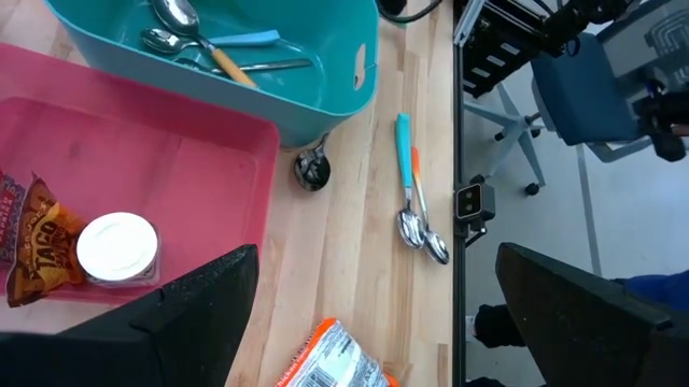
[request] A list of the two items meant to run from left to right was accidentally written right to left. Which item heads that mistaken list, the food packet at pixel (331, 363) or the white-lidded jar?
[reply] The food packet.
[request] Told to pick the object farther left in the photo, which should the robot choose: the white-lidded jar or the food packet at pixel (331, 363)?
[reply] The white-lidded jar.
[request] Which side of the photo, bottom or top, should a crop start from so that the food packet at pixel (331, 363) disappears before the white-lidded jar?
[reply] Bottom.
